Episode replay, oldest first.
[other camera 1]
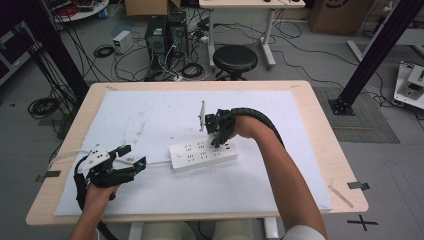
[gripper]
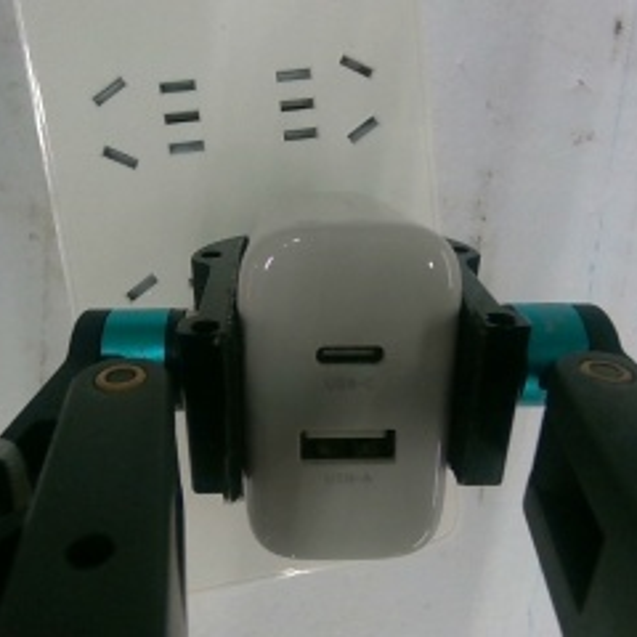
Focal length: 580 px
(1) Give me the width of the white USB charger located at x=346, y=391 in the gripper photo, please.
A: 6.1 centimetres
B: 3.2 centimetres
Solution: B
